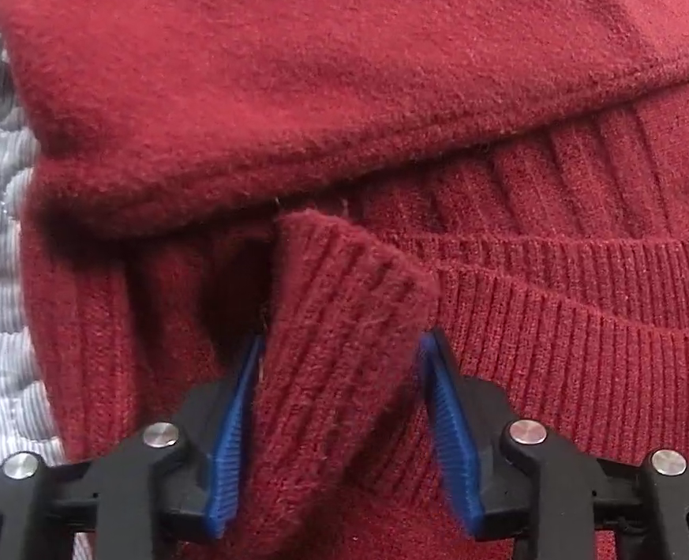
From the viewpoint of this photo, pixel (196, 355) is 11.5cm away.
Pixel (242, 24) lies at roughly 12.5cm from the camera.
As for pixel (148, 471) and pixel (534, 302), the farther away is pixel (534, 302).
